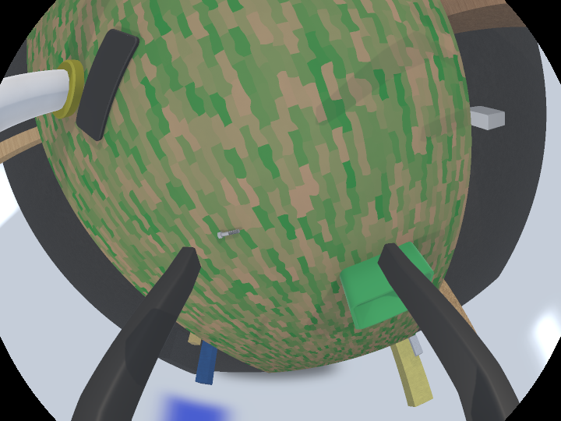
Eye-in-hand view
To line the gripper up with the bin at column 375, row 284, it needs to move 12.9 centimeters to the right.
To be in line with the bolt, the fingertips should slide 6.9 centimeters to the left.
With respect to the gripper tips, the lateral displacement of the phone is 20.1 centimeters to the left.
In the wrist camera image, pointing straight at the phone requires the gripper to move up.
